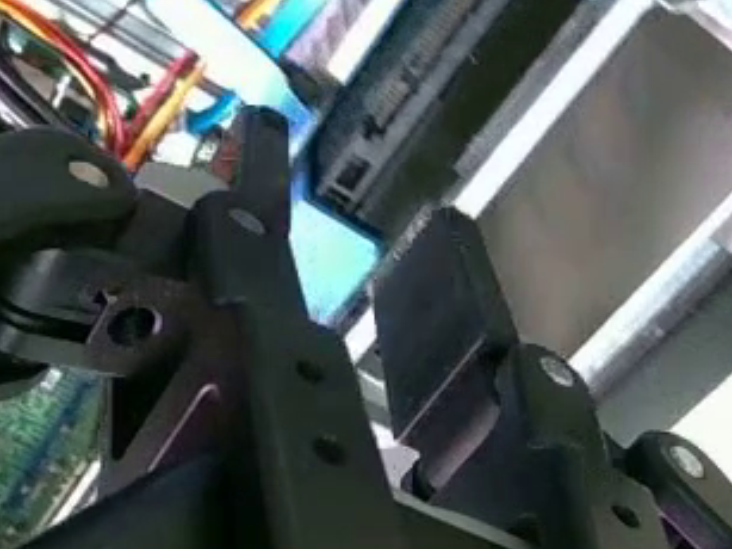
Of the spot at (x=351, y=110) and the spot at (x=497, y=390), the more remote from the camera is the spot at (x=351, y=110).
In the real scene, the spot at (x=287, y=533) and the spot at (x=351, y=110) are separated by 13.7 cm, point to point.
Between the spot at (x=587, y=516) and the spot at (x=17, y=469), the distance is 37.5 cm.
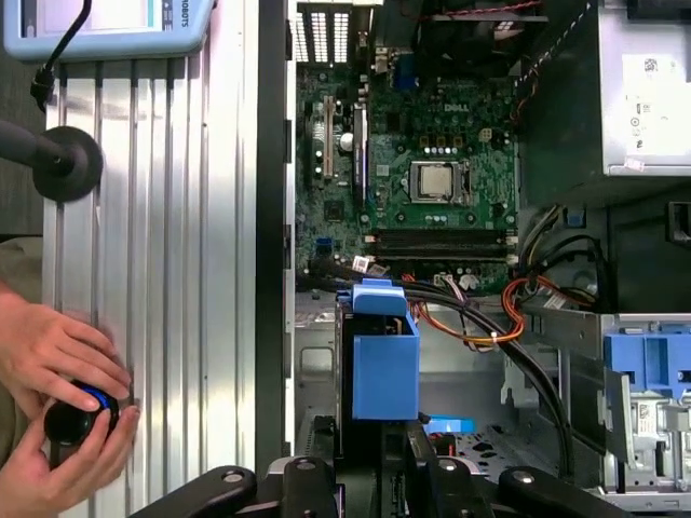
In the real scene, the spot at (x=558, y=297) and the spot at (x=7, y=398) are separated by 73.6 cm, point to point.
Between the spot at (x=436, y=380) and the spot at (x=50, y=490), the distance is 39.2 cm.
